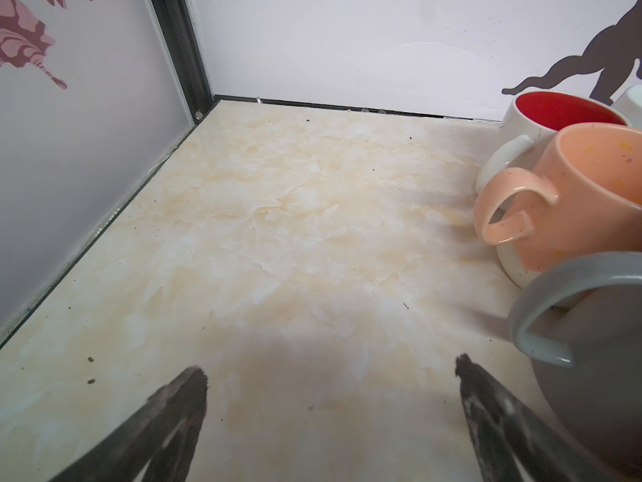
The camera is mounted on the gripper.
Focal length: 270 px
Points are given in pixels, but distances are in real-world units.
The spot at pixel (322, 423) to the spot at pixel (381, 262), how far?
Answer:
11.4 cm
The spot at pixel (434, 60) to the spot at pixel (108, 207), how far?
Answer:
45.3 cm
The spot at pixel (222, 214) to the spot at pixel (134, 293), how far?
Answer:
9.0 cm
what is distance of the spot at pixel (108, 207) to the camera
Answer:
31.8 cm
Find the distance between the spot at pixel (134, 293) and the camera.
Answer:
20.6 cm
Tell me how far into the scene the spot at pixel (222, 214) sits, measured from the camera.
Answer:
25.5 cm
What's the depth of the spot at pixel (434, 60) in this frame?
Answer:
36.1 cm
